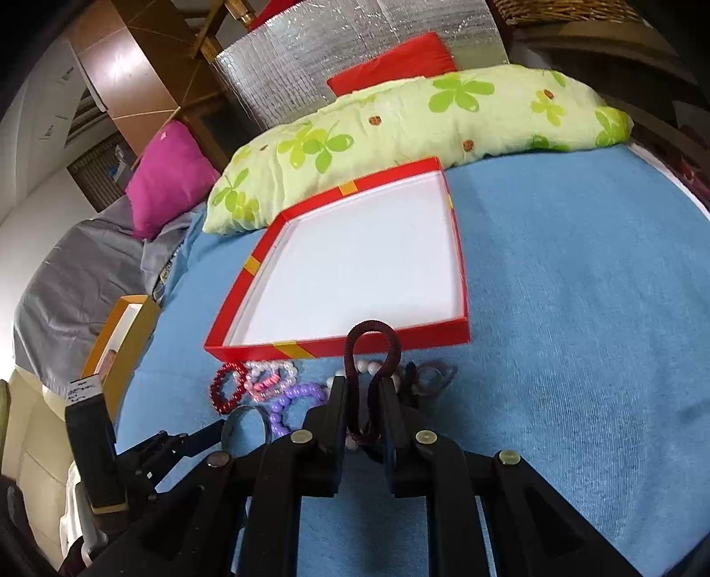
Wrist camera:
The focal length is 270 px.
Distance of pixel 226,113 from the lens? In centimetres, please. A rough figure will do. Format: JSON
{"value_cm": 78}

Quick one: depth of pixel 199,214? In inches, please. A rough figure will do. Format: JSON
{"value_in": 26}

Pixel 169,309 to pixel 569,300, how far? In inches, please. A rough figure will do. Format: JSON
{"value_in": 26}

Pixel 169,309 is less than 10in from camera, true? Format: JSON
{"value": false}

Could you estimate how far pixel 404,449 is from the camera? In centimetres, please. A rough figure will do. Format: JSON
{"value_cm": 7}

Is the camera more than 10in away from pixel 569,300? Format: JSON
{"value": false}

